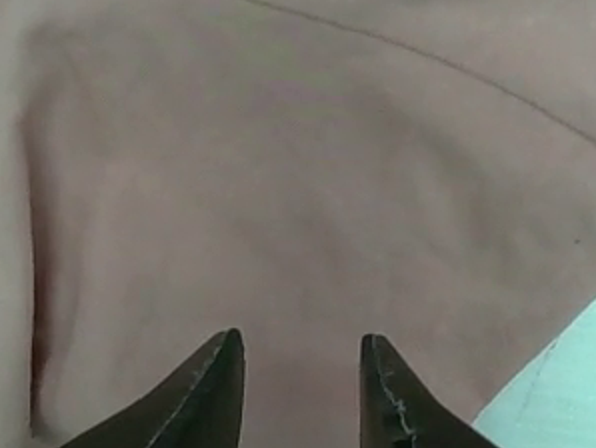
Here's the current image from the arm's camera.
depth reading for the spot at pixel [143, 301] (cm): 21
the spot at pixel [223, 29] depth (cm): 19
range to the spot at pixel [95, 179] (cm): 20
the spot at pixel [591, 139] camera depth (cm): 19
